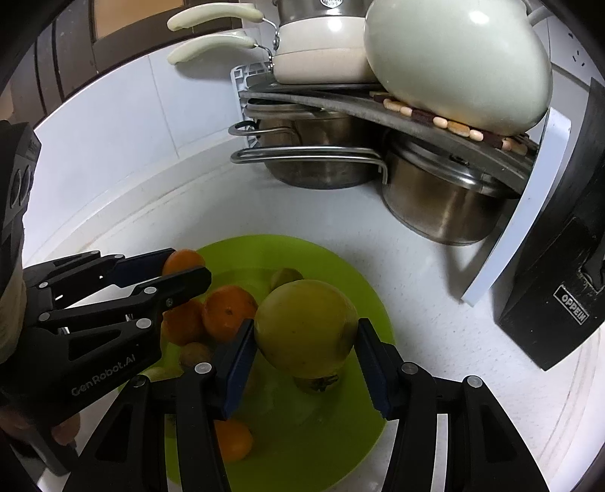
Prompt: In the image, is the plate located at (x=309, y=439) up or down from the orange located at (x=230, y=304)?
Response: down

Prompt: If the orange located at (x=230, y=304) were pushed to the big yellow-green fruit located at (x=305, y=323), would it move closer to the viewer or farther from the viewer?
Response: closer

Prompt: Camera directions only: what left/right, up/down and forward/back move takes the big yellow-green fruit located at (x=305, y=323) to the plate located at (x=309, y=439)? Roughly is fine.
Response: 0 inches right; 3 inches down; 1 inch forward

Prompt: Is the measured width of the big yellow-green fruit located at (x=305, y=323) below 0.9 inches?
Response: no

